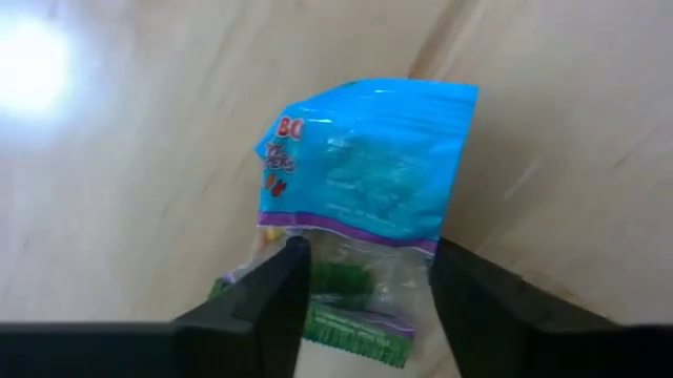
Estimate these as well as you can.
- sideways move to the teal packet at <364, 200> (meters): left: 0.004
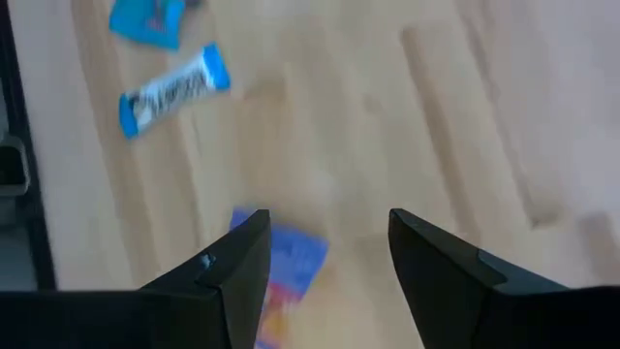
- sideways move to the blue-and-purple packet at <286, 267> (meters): left: 0.027
